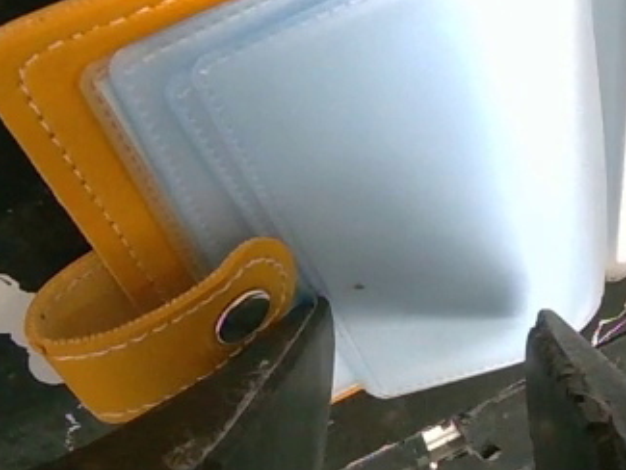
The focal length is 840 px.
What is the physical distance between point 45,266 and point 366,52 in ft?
0.19

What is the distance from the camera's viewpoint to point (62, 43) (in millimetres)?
95

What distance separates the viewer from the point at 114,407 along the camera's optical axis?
0.12 m

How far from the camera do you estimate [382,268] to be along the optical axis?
0.455 ft

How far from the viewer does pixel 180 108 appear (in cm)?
10.4

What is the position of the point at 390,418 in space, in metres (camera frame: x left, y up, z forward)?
(-0.019, -0.043, 0.197)

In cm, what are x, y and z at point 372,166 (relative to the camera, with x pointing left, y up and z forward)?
(-0.9, 1.0, 12.2)

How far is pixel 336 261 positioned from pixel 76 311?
0.04m

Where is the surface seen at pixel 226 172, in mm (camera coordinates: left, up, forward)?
(11, 8, 114)

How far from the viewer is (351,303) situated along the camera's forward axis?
144mm

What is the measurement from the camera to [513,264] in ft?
0.48

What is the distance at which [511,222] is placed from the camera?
0.14 metres

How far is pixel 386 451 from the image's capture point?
0.21 meters

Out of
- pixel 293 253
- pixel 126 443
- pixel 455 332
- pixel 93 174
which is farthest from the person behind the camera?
pixel 455 332

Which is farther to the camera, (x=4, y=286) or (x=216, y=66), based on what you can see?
(x=4, y=286)

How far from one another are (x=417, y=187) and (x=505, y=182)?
0.051 feet

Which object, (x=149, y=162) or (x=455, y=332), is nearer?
(x=149, y=162)

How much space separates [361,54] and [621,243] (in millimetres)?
81

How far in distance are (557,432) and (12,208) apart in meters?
0.08

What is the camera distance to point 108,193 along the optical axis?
11.0 cm

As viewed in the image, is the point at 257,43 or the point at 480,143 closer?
the point at 257,43

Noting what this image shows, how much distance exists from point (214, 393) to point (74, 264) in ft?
0.11

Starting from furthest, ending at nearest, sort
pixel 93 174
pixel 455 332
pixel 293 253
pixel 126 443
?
pixel 455 332, pixel 293 253, pixel 93 174, pixel 126 443
